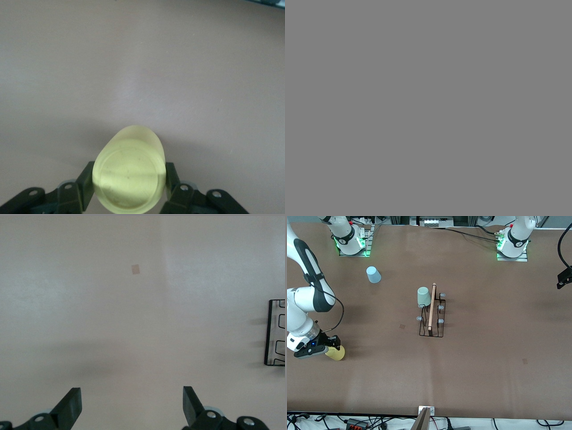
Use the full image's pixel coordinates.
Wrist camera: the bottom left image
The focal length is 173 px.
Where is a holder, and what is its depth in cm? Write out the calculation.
Position in the image: (270, 332)
Endpoints: (274, 299), (274, 366)
Apparent size = 366 - 299 = 67 px
True size ≈ 22.8 cm
Depth = focal length * true size / apparent size = 173 * 22.8 / 67 = 58.9 cm
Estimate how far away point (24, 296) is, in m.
0.572
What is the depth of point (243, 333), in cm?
58.4
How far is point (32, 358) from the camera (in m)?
0.594
